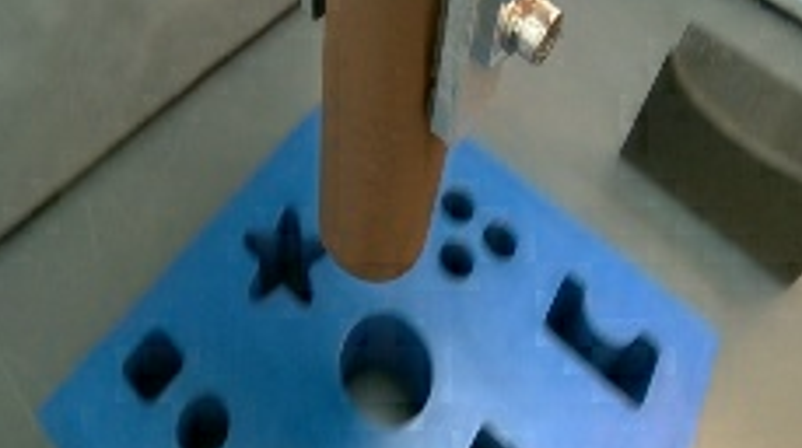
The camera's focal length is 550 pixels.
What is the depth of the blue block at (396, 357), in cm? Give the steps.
True size: about 29.6 cm
Edge pixels: (92, 357), (712, 357)
Size in pixels = 712 - 92 = 620 px
Depth = focal length * true size / size in pixels = 550 * 29.6 / 620 = 26.3 cm
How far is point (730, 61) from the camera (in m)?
0.411
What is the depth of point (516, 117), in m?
0.412
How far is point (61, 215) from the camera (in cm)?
34.4
